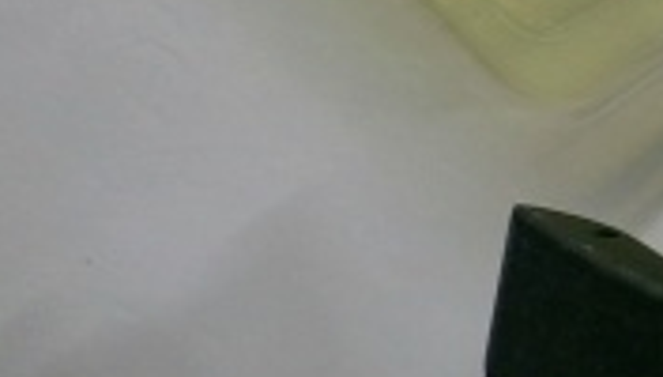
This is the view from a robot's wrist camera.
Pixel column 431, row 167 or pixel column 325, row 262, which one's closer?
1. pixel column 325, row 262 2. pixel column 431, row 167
1. pixel column 325, row 262
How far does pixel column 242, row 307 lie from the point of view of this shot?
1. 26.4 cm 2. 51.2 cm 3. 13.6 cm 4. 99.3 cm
3. 13.6 cm
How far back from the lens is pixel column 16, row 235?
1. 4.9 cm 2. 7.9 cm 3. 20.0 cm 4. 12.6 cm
4. 12.6 cm
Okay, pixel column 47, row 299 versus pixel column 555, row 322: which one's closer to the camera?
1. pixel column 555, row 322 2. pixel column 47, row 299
1. pixel column 555, row 322
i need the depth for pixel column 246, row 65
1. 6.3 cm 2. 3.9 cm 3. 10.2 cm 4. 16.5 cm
4. 16.5 cm
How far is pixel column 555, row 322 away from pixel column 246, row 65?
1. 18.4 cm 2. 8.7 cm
2. 8.7 cm
